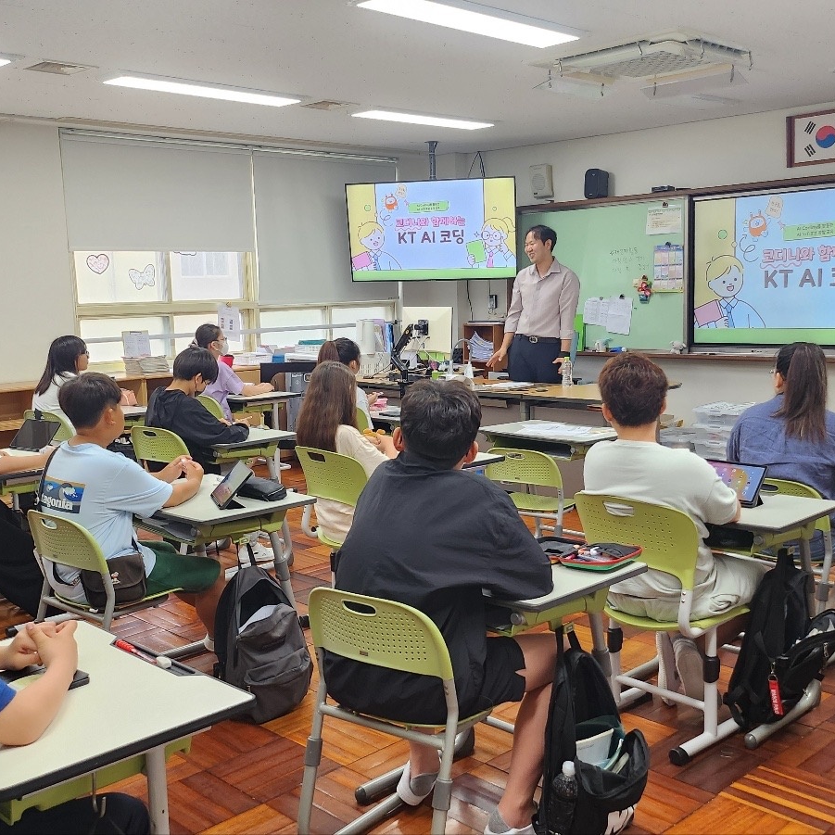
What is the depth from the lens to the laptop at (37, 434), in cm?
447.7
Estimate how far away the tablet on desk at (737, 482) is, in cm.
300.6
